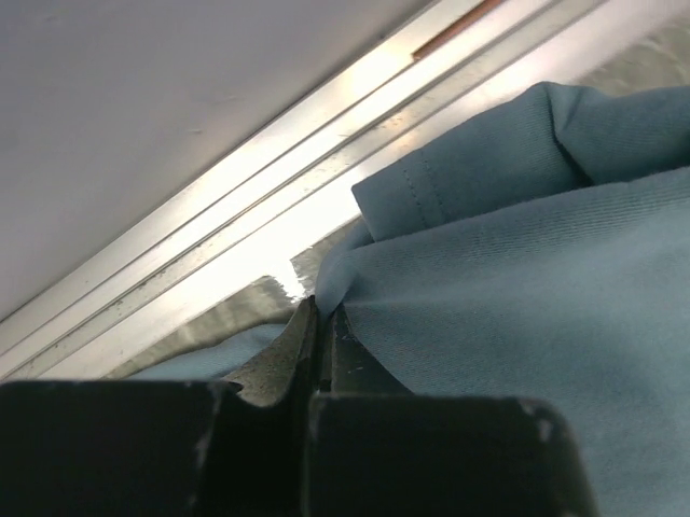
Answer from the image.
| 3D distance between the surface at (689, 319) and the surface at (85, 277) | 22.8 cm |
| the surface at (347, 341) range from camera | 10.4 cm |
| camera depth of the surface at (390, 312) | 14.1 cm |
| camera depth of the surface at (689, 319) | 12.3 cm |
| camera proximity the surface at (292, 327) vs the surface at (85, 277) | the surface at (292, 327) |
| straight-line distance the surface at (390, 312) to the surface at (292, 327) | 3.9 cm |
